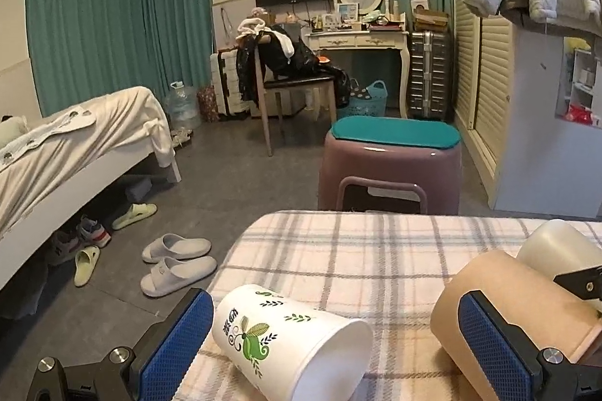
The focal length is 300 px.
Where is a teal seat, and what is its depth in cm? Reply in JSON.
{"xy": [395, 132], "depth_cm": 67.9}
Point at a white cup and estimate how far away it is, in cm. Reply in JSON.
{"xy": [560, 249], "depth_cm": 16.9}
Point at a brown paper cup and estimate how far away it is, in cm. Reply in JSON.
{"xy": [537, 299], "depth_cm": 12.0}
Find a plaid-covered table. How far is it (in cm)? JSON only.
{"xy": [370, 253], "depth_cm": 27.3}
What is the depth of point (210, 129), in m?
2.392
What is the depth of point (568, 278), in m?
0.143
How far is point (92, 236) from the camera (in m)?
1.036
